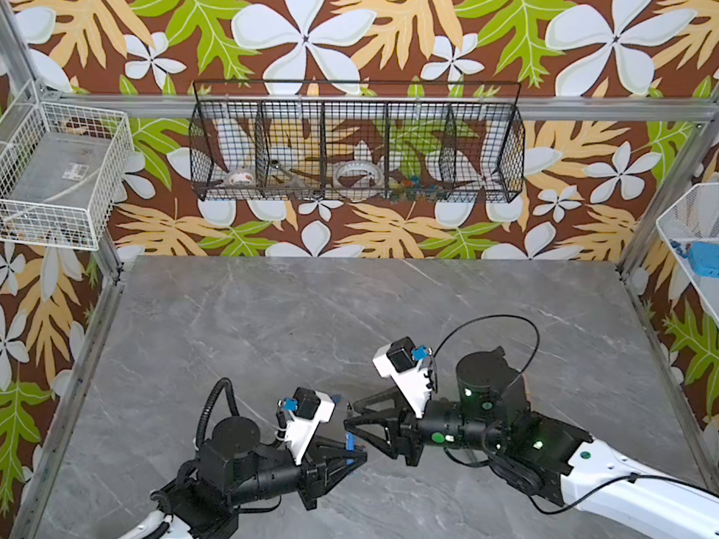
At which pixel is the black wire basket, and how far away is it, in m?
(287, 142), 1.017 m
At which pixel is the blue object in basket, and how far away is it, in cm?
(707, 257), 87.5 cm
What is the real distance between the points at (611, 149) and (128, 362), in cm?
103.2
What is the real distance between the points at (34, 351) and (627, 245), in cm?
125.3
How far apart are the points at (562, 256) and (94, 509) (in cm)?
109.1
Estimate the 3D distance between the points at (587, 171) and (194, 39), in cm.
77.0
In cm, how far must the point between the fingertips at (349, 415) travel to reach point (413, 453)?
11.0
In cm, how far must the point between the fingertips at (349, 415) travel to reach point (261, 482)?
14.1
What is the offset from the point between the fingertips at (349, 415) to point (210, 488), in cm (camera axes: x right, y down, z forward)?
-16.8, 7.5, -7.0
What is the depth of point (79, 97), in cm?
94.5
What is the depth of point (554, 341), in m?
1.097
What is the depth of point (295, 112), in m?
0.939
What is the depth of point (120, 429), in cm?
98.1
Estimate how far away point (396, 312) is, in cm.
115.1
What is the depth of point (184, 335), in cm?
111.2
